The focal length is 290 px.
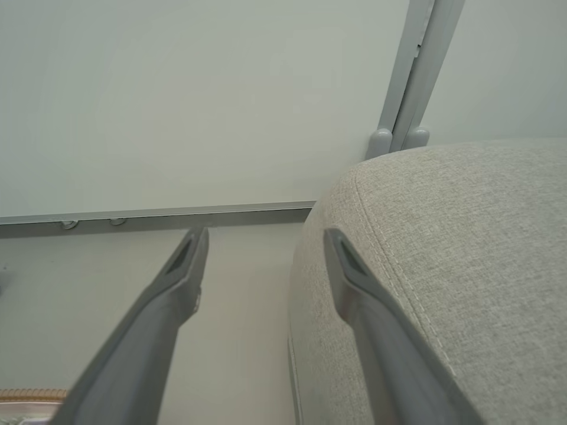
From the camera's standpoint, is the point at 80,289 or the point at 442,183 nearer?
the point at 442,183

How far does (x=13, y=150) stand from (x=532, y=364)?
2.263 feet

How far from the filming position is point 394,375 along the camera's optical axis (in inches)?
2.48

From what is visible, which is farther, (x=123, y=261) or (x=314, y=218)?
(x=123, y=261)

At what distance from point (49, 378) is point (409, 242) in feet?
1.766

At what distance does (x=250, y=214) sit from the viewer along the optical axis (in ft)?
2.288

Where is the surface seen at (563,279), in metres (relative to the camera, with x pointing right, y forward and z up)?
(0.138, 0.151, -0.033)

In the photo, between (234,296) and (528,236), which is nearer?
(528,236)

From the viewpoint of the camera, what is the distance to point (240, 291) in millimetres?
537

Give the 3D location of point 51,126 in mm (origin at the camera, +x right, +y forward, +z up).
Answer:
(-387, 440, 145)

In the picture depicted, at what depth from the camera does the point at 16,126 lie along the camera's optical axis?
43.0cm

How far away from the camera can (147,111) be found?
1.487 feet

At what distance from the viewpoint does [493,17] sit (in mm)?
439

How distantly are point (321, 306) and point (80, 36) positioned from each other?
0.470 metres

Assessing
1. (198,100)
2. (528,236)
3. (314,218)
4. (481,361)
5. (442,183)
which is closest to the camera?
(481,361)

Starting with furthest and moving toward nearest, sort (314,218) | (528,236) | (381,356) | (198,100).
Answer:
(198,100) → (314,218) → (528,236) → (381,356)

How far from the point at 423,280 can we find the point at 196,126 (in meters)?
0.428

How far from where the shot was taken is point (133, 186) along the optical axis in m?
0.540

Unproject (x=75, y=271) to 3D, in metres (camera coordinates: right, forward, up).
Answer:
(-0.423, 0.545, -0.122)

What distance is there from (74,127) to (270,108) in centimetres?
33.3

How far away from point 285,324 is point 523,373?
15.75 inches

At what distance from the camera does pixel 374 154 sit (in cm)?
55.8

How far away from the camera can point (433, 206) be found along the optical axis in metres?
0.206
